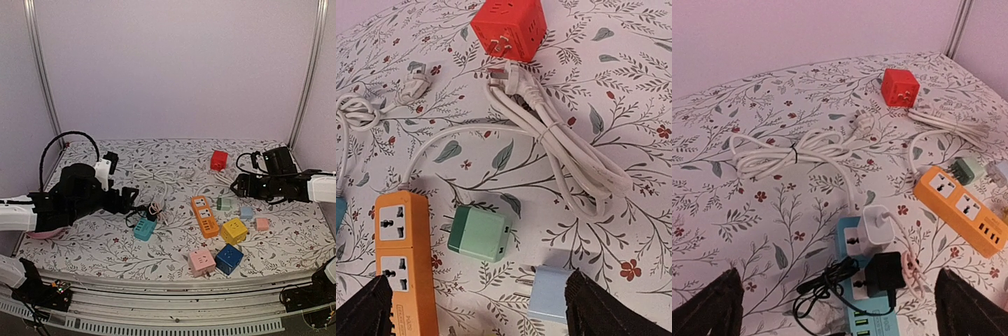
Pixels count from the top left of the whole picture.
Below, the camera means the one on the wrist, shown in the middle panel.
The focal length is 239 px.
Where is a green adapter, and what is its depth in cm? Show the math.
Position in the image: (478, 233)
Edge pixels: (452, 225), (507, 242)
Size in the image = √((507 − 452)² + (242 − 225)²) = 58 px
Actual size ≈ 4.9 cm
Distance from the camera = focal length × actual size / size in the image = 239 × 4.9 / 58 = 20.2 cm
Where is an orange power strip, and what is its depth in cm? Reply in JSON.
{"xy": [404, 259], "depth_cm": 20.3}
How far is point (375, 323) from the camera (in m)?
0.077
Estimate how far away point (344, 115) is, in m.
0.310
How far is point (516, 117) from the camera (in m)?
0.203
